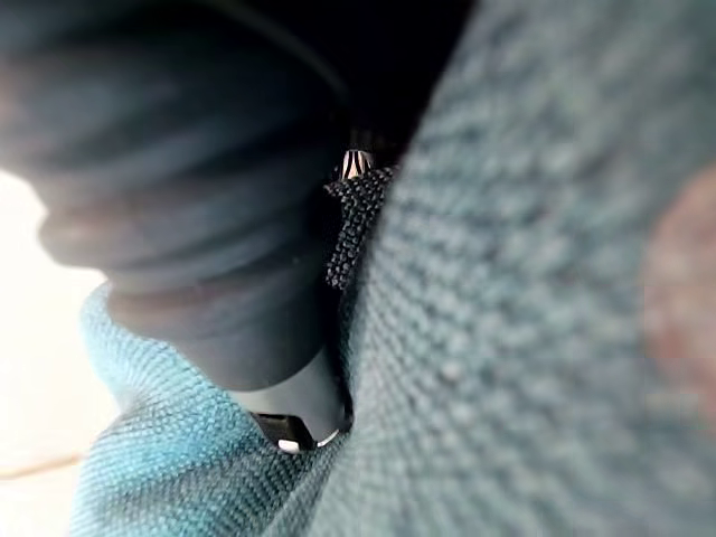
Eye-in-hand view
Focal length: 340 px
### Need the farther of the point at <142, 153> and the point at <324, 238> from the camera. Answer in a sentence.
As for the point at <142, 153> and the point at <324, 238>, the farther away is the point at <324, 238>.

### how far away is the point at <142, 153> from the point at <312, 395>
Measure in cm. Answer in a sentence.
The distance separating the point at <312, 395> and the point at <142, 153> is roughly 5.8 cm.

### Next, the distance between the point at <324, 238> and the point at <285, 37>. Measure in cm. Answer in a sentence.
distance from the point at <324, 238> to the point at <285, 37> is roughly 3.2 cm

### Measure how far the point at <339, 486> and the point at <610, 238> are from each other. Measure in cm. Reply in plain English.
Straight-line distance, the point at <339, 486> to the point at <610, 238>: 6.9 cm.

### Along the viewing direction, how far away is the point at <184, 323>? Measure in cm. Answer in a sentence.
Seen from the camera, the point at <184, 323> lies at a depth of 6.4 cm.

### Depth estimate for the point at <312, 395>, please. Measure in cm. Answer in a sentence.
The camera depth at the point at <312, 395> is 7.9 cm.

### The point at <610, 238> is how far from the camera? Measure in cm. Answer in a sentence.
Relative to the camera, the point at <610, 238> sits at a depth of 3.1 cm.

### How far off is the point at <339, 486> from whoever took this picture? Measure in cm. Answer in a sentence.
The camera depth at the point at <339, 486> is 7.3 cm.

